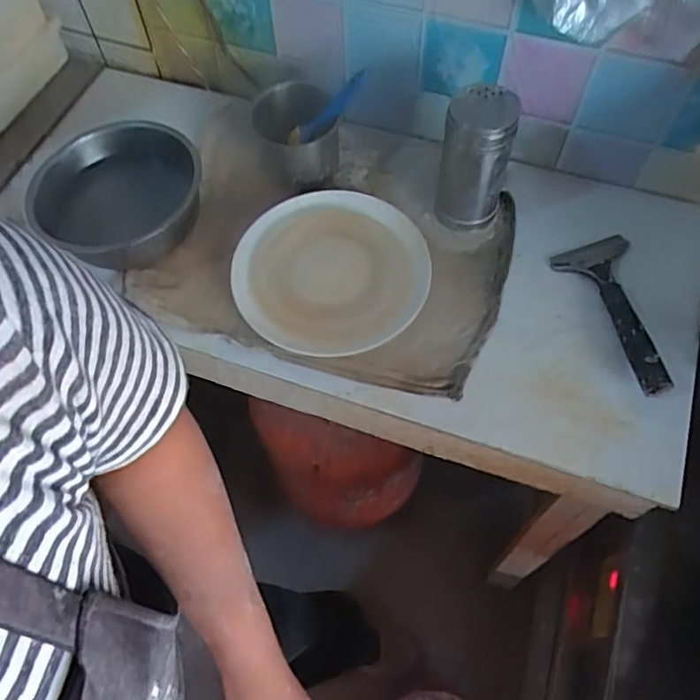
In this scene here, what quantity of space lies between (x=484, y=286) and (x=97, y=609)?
1.822 ft

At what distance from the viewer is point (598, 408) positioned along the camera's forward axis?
63.6 centimetres

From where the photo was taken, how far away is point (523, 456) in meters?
0.614

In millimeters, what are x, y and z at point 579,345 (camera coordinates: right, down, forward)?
(260, -6, 678)

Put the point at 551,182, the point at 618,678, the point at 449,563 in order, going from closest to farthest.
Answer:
1. the point at 618,678
2. the point at 551,182
3. the point at 449,563

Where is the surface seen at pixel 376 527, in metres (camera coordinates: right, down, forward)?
(0.060, 0.394, 1.332)

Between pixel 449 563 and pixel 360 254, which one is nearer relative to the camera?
pixel 360 254

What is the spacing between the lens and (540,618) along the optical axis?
3.628 ft

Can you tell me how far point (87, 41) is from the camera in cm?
83.9

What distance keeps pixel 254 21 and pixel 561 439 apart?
23.08 inches

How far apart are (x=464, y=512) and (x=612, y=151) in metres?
0.803

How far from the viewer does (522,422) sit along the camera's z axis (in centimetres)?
62.9

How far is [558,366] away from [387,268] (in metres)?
0.220

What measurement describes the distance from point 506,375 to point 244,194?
411 millimetres

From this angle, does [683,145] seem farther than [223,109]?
No

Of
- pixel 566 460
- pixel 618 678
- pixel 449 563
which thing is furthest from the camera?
pixel 449 563

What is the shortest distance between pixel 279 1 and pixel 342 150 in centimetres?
18.6

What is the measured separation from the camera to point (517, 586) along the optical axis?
45.90 inches

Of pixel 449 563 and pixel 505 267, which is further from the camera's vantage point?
pixel 449 563

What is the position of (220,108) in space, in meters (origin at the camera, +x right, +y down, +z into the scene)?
(-0.173, -0.324, 0.803)

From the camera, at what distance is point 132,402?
309 mm

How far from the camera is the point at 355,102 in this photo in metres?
0.753

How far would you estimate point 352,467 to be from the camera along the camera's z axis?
3.139 feet
